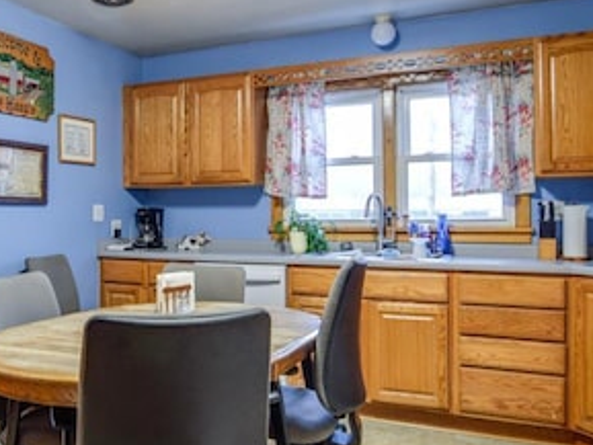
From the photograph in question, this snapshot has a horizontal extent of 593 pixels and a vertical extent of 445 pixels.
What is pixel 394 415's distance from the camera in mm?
3652

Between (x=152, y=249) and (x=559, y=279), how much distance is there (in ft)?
8.09

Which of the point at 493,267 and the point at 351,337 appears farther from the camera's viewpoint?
the point at 493,267

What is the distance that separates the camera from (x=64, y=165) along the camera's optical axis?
12.3 ft

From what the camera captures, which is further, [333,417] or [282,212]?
[282,212]

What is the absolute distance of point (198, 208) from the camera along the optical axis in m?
4.51

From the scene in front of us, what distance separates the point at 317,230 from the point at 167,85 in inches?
57.8

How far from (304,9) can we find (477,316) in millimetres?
1973

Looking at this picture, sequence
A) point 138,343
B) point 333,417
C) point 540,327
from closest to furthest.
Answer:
point 138,343, point 333,417, point 540,327

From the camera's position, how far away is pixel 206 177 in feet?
13.7

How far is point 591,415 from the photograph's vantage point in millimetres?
3208

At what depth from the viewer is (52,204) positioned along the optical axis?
3.63 meters

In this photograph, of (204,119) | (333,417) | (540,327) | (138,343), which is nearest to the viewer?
(138,343)

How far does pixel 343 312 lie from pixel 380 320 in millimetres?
1463

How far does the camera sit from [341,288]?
6.92 ft

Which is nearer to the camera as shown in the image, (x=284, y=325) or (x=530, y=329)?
(x=284, y=325)

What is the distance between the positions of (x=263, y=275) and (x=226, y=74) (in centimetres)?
146

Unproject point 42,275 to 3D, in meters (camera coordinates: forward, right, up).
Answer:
(2.51, -1.10, -0.23)

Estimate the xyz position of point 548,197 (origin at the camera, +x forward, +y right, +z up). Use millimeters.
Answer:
(3869, 1388, 143)

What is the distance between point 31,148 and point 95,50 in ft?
3.36

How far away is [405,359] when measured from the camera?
11.5 ft

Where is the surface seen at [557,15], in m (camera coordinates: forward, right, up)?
(3.82, 1.42, 1.17)

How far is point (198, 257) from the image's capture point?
3918mm
